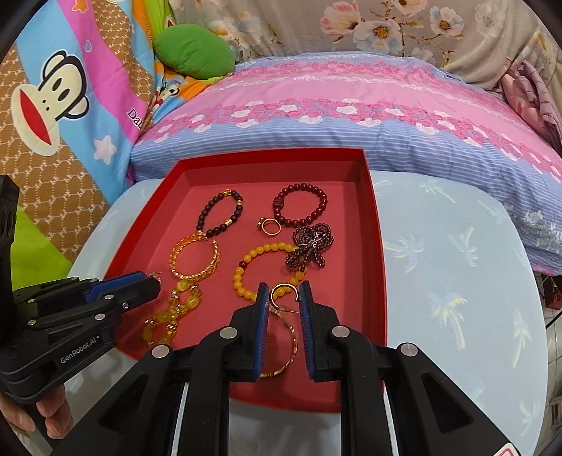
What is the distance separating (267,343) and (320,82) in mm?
571

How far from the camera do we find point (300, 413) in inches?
4.59

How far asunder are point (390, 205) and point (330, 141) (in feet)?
0.427

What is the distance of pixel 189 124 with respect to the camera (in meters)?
0.398

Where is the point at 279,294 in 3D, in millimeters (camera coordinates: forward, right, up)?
(180, -1, -55)

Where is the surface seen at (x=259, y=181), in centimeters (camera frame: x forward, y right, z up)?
(28.4, -2.8, 6.0)

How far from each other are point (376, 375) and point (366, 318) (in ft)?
0.359

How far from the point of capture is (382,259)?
0.441 feet

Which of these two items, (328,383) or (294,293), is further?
(294,293)

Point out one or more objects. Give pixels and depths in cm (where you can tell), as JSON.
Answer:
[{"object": "thin gold hoop", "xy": [293, 341]}, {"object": "bunched garnet strand", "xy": [312, 245]}, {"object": "pale blue tablecloth", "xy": [446, 263], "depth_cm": 16.9}, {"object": "yellow bead bracelet", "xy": [237, 277]}, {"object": "dark red bead bracelet", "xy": [324, 202]}]

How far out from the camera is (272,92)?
44.7 centimetres

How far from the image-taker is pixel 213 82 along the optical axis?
640 millimetres

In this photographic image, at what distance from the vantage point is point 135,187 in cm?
35.9

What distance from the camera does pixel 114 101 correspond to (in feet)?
1.091

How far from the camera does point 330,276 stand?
186 mm

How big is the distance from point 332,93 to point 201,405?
1.674ft

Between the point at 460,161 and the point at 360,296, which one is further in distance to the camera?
the point at 460,161

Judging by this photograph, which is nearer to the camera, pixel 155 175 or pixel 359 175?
pixel 359 175
